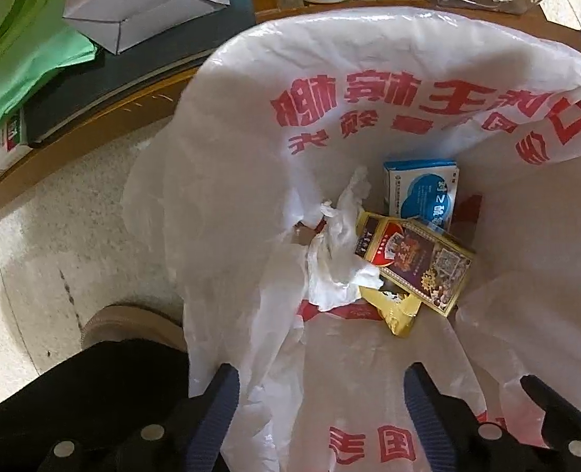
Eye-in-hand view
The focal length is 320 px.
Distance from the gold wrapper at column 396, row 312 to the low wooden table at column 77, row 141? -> 27.2 cm
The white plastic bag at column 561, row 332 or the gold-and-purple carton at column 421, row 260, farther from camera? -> the gold-and-purple carton
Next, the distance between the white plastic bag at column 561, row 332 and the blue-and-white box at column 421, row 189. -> 15.5 cm
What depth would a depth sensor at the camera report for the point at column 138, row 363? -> 23.1 cm
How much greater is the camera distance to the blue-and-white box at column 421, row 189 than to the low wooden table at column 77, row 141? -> 7.7 cm
